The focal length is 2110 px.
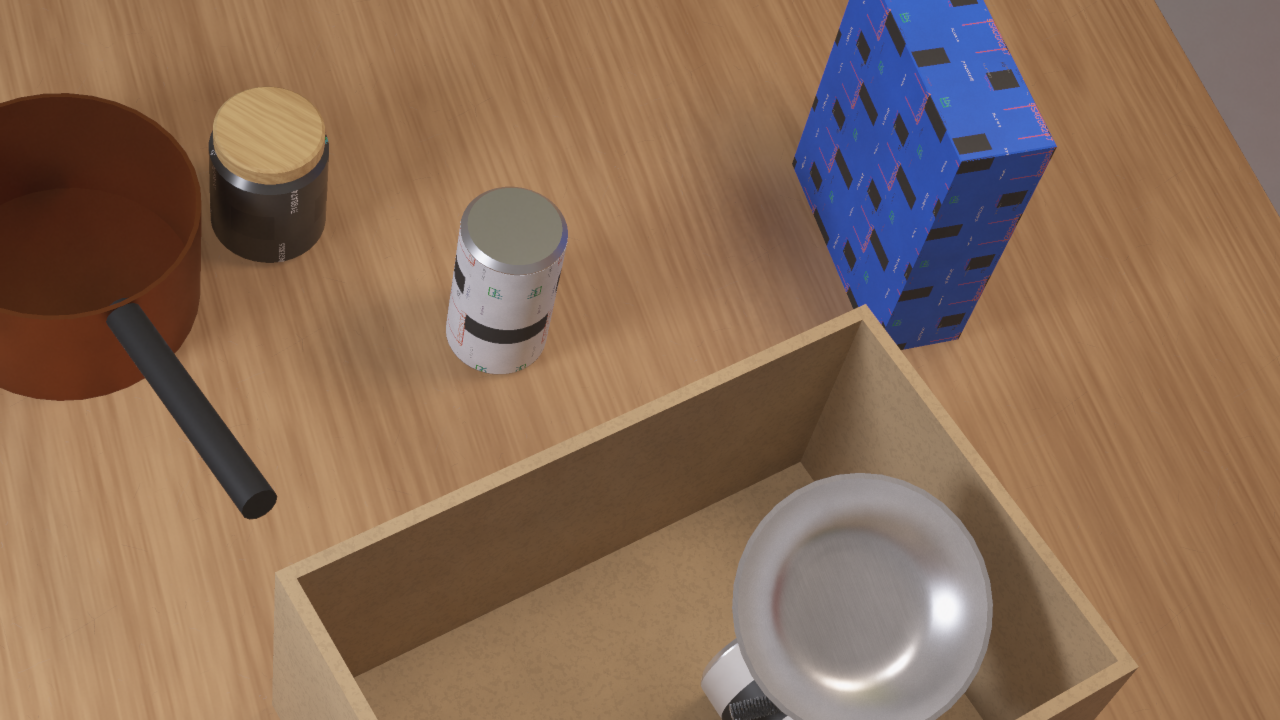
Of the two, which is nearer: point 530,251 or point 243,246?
point 530,251

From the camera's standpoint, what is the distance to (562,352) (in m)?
1.388

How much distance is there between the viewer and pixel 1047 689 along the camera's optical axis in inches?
47.55

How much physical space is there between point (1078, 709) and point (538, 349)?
1.397ft

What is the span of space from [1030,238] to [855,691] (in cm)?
45.8

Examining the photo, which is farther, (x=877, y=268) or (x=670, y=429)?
(x=877, y=268)

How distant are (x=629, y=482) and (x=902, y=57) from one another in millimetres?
314

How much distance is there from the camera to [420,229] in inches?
56.03

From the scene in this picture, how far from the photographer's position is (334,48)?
1.496 m

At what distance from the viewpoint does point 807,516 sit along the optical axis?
1.167 meters

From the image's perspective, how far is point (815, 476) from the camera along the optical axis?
1.356m

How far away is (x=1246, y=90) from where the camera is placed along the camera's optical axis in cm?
258.3

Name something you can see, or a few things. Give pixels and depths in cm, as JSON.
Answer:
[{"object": "box", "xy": [920, 160], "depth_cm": 130.0}, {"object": "jar", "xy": [268, 174], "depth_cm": 130.9}]

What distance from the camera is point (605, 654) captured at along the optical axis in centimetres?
127.2

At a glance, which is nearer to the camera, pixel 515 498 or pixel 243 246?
pixel 515 498

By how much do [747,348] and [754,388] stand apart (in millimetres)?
192

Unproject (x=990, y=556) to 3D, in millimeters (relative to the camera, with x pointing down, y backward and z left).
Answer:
(112, -1206, -200)

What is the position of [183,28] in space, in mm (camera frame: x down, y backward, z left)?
(-233, -1485, 321)
